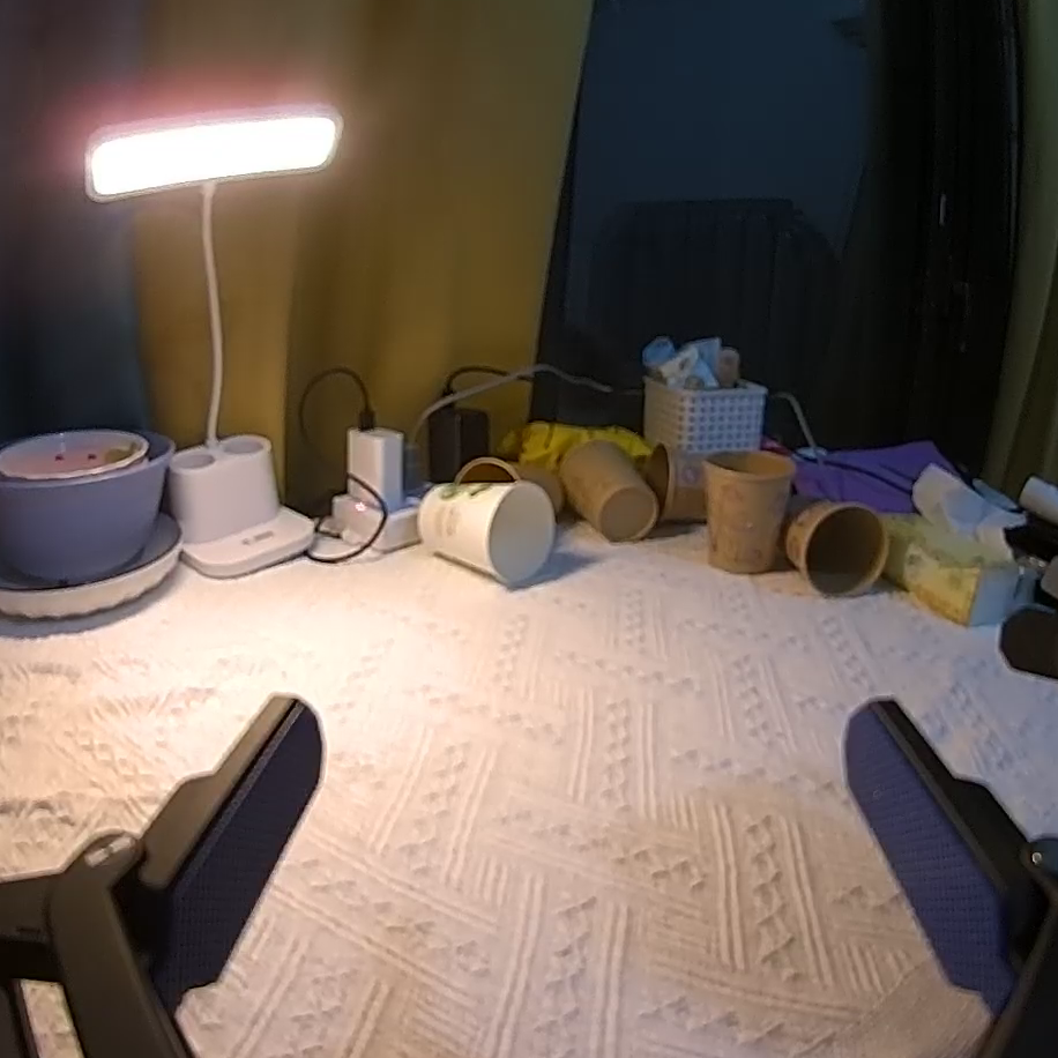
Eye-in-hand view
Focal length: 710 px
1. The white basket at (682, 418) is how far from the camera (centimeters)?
Approximately 66.0 cm.
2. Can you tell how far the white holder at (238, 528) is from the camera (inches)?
That's 19.4 in.
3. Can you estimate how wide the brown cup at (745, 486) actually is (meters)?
0.059 m wide.
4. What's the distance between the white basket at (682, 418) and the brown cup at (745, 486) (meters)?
roughly 0.173 m
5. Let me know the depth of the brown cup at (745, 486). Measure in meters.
0.504 m.
